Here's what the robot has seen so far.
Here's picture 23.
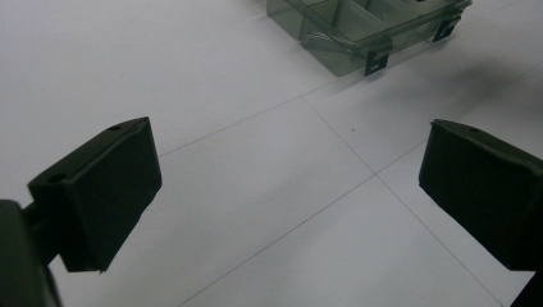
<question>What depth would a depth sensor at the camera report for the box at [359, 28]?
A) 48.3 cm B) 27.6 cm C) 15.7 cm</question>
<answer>B</answer>
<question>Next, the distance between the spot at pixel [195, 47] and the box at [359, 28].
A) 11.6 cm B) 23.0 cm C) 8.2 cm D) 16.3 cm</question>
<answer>D</answer>
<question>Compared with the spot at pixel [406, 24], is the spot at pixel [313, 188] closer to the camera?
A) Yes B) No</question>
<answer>A</answer>
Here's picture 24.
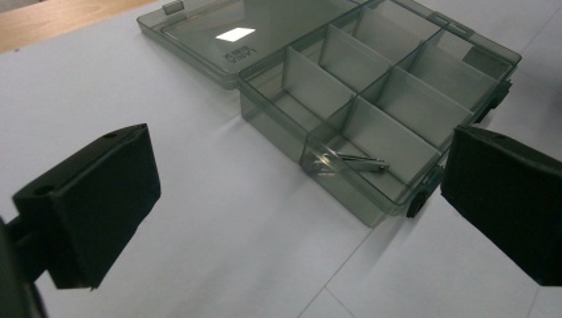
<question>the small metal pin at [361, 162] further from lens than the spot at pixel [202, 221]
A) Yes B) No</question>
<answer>A</answer>
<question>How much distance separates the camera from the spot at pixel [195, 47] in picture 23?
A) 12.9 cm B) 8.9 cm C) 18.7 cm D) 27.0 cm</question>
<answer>D</answer>
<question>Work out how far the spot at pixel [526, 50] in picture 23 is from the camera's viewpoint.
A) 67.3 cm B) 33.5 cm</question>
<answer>B</answer>
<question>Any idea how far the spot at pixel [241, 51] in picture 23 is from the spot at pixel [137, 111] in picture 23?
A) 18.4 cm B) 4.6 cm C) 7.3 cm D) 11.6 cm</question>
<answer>D</answer>
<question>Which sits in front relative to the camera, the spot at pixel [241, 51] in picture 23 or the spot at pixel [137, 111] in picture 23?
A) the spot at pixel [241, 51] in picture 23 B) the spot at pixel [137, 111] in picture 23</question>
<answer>B</answer>
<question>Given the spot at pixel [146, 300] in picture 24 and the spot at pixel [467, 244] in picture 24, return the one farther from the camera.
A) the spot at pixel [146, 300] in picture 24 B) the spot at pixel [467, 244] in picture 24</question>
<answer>B</answer>
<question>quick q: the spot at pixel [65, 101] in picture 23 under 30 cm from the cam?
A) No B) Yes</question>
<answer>B</answer>
